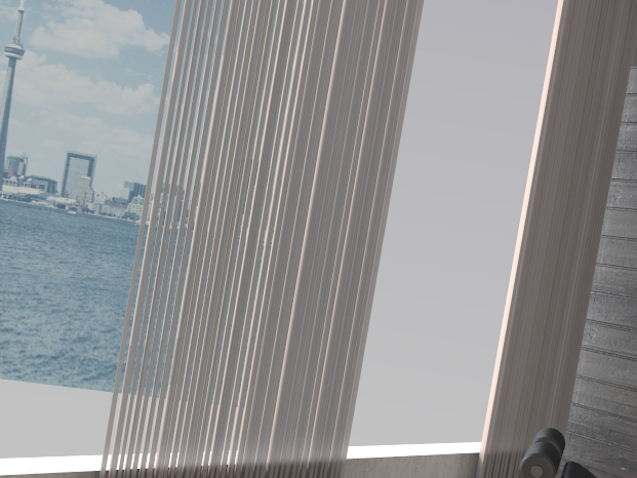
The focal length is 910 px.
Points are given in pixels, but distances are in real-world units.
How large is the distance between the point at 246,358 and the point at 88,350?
29.8m

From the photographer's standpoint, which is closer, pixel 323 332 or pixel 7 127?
pixel 323 332

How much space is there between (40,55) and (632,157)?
1189 inches

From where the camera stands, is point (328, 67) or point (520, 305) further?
point (520, 305)

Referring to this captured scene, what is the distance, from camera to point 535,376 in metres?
4.52

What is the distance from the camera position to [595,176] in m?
4.69

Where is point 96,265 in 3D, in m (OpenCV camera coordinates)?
(-7.61, 0.93, 32.03)

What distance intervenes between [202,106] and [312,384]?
3.81ft

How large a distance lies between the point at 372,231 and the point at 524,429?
5.06 ft

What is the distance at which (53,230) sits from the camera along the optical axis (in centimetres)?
3176

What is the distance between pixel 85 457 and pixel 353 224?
132cm

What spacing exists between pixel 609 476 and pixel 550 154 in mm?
1574

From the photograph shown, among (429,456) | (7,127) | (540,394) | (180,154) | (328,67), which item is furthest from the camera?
(7,127)

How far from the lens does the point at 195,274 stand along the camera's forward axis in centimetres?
319

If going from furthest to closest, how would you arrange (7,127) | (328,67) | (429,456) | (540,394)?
(7,127) > (540,394) > (429,456) > (328,67)

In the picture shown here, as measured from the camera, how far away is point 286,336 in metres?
3.44

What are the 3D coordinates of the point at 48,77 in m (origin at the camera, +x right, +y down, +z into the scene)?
(-9.00, -5.38, 31.65)

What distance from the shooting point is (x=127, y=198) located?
106 feet

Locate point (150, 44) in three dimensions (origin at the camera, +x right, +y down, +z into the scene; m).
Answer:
(-5.74, -6.65, 32.26)

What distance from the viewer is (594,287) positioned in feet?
12.9

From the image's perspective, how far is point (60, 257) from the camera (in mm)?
31803

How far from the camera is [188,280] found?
317 centimetres

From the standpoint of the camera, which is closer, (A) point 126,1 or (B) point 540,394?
(B) point 540,394
